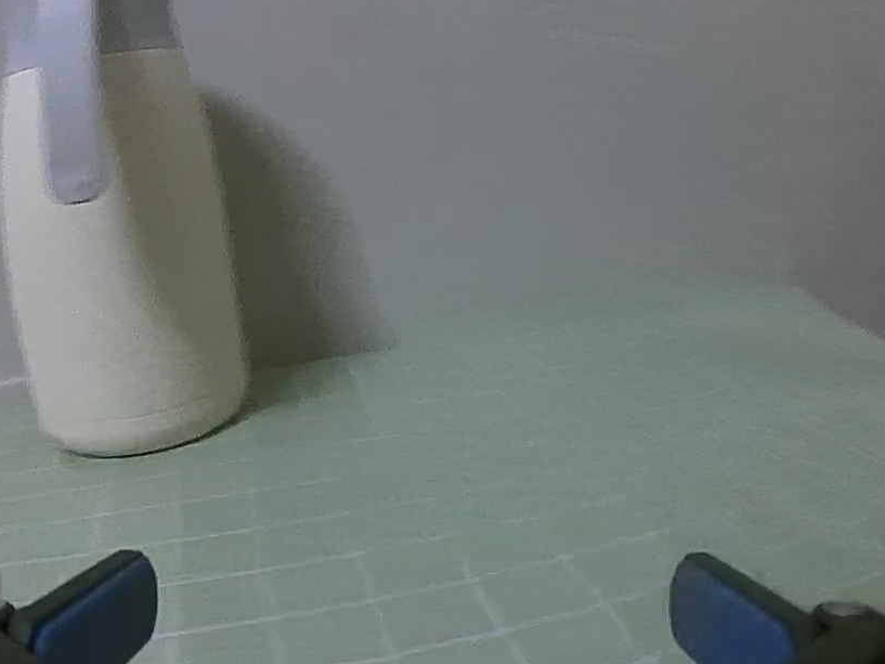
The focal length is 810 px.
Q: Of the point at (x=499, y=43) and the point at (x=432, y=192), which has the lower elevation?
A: the point at (x=432, y=192)
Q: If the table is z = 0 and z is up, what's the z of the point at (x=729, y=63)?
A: 19.0cm
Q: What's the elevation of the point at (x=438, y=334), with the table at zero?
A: 0.0cm
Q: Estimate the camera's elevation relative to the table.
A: 17.1cm
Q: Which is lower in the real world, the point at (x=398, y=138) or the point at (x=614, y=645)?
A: the point at (x=614, y=645)
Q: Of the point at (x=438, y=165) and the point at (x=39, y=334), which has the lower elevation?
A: the point at (x=39, y=334)
